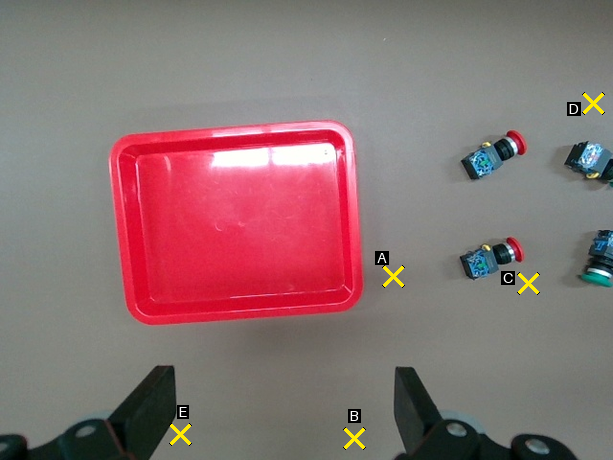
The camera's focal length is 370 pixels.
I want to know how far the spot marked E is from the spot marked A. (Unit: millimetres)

408 mm.

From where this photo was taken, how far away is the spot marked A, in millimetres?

550 mm.

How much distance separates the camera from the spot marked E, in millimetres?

570 mm.

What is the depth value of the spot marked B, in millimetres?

574 mm.

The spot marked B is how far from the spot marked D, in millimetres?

610 mm.

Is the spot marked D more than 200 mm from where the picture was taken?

Yep.

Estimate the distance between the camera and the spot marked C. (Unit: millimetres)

554 mm.

